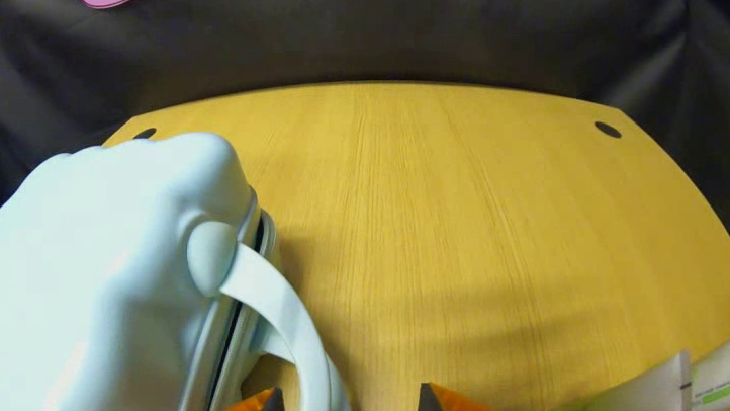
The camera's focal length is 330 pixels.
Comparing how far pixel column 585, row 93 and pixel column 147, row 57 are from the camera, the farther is pixel column 585, row 93.
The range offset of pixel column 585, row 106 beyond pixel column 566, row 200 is 21.8 centimeters.
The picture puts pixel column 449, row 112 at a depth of 47.3 centimeters.
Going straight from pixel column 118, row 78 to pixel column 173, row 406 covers 70.4 centimeters.
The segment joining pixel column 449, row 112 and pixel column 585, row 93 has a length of 36.7 centimeters.
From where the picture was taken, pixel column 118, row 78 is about 48.0 centimeters away.
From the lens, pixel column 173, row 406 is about 10.3 centimeters away.
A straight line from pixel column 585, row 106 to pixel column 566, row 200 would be 40.0 centimeters long.
